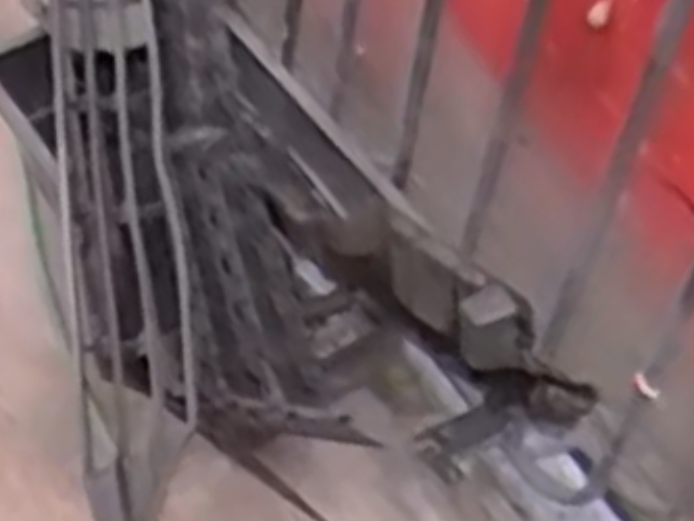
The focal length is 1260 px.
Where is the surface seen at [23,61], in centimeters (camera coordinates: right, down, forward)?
(-36.7, -22.6, 141.5)

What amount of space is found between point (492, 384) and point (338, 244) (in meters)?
0.243

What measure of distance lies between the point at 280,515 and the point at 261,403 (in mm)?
255

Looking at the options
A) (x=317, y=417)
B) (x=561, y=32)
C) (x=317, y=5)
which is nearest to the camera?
(x=317, y=417)

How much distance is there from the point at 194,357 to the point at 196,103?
1.095 ft

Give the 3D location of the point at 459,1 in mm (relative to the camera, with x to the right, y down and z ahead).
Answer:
(129, -299, 1451)

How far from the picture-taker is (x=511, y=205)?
1.473m

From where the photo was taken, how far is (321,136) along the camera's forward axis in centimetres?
139.0

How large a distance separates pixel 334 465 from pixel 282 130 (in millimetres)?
385

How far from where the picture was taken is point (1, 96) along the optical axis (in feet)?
4.631

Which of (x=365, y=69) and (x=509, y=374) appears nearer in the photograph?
(x=509, y=374)

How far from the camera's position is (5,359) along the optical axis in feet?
4.871

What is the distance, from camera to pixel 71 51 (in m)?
1.360

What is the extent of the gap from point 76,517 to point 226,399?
0.277m

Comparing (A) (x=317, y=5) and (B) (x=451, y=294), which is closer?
(B) (x=451, y=294)

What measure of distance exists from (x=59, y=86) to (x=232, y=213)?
239 mm

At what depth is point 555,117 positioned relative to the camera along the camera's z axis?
54.24 inches

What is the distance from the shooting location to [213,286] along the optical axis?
1264mm

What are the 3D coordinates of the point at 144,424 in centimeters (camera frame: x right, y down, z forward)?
(-18.6, 15.1, 116.3)

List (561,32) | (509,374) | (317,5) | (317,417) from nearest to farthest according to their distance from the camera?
(509,374)
(317,417)
(561,32)
(317,5)

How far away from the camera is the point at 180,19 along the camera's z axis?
58.05 inches

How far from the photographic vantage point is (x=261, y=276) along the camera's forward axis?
126.1 centimetres

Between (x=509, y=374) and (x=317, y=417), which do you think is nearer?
(x=509, y=374)
